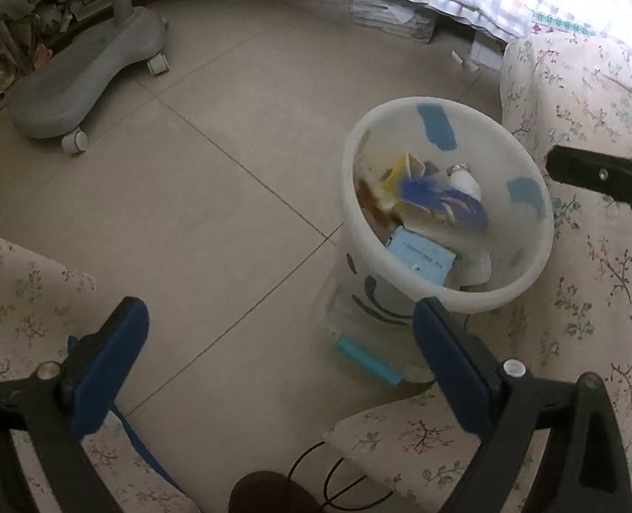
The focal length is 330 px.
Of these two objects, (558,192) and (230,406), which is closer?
(558,192)

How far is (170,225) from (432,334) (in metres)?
0.542

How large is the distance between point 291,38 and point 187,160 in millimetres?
500

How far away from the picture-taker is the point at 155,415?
420 millimetres

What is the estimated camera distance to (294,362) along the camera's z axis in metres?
0.464

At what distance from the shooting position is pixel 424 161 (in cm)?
32.3

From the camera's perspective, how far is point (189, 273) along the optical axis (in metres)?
0.513

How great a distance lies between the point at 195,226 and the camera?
0.547 meters

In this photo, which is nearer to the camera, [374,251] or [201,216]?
[374,251]

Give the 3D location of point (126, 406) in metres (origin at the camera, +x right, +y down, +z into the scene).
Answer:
(-0.289, 0.252, 0.421)

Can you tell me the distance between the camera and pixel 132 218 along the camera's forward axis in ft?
1.802

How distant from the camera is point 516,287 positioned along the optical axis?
193 mm

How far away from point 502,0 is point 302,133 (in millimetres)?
487

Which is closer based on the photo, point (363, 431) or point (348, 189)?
point (348, 189)

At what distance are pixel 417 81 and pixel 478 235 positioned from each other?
0.627 m

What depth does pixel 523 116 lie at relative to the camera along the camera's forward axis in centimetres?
33.0

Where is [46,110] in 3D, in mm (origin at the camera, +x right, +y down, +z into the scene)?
(-660, -339, 542)

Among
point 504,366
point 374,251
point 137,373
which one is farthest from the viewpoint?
point 137,373

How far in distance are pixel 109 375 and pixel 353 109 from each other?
704mm

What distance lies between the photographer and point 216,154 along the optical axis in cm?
61.0

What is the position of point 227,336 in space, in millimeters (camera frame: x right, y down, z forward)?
(-131, 124, 476)

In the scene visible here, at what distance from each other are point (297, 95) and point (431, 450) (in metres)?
0.709

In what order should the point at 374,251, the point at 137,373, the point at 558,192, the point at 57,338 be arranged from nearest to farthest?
the point at 374,251
the point at 558,192
the point at 57,338
the point at 137,373
